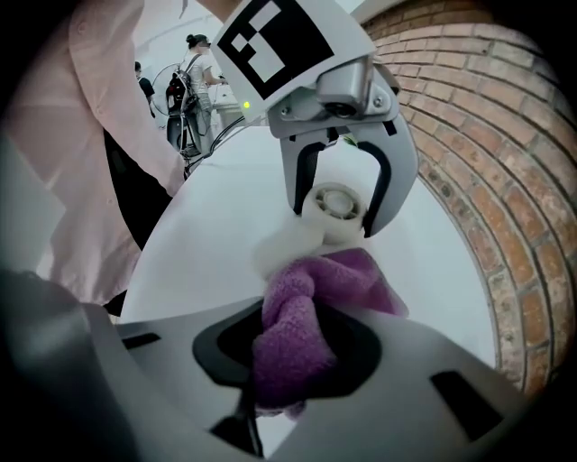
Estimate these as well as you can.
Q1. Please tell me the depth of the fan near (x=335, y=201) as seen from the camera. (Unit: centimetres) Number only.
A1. 14.0

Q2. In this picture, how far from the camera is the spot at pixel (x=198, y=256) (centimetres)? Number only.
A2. 13.2

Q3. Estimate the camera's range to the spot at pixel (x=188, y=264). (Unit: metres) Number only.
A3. 0.125

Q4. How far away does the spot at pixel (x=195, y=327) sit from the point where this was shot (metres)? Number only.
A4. 0.099

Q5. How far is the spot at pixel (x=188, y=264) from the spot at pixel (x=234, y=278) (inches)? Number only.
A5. 2.2

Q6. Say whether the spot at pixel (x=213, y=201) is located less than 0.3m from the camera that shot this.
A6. Yes.

